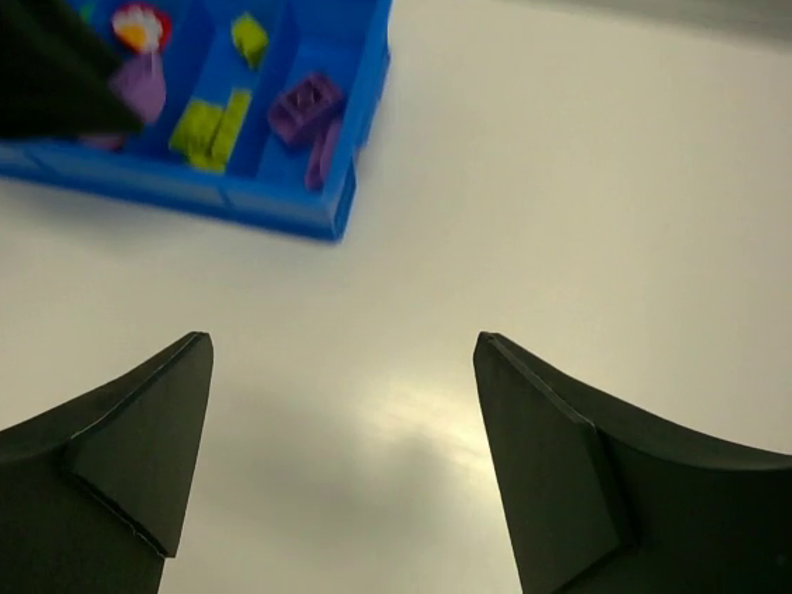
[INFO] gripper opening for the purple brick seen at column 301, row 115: 4 cm.
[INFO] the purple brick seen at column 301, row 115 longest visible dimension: 6 cm.
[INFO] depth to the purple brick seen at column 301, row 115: 44 cm.
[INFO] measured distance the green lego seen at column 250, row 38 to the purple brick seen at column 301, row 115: 9 cm.
